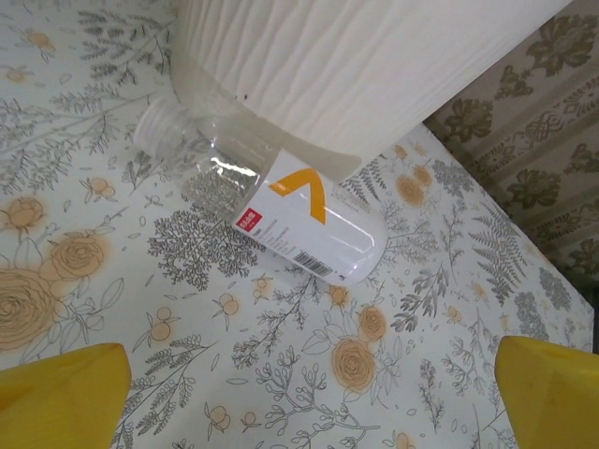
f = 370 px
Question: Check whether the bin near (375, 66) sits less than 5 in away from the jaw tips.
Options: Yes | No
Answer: No

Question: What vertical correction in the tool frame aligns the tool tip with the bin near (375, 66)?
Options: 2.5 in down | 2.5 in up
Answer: 2.5 in up

